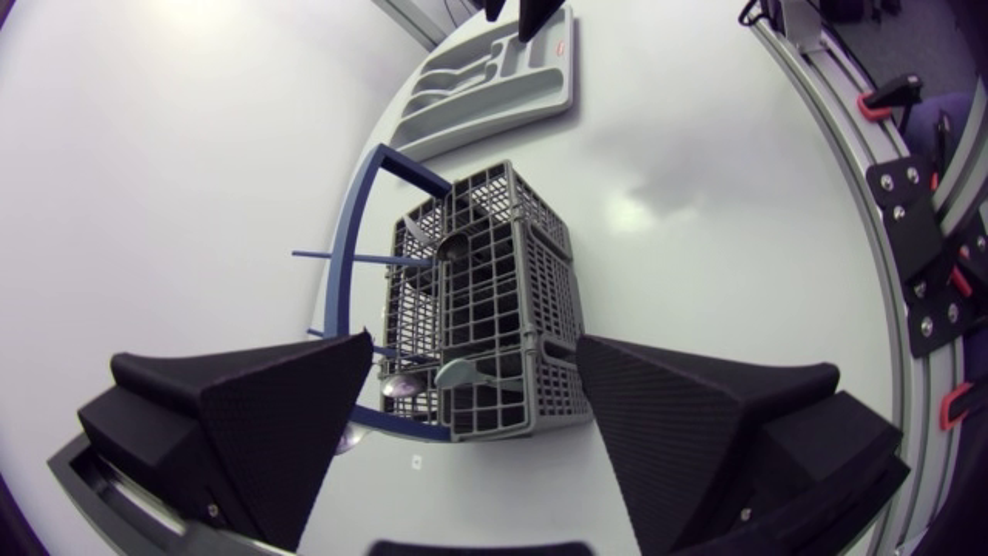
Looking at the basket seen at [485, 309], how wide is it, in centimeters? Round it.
The basket seen at [485, 309] has a width of 18 cm.
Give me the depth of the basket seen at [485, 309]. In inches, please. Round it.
The basket seen at [485, 309] is at a depth of 10 in.
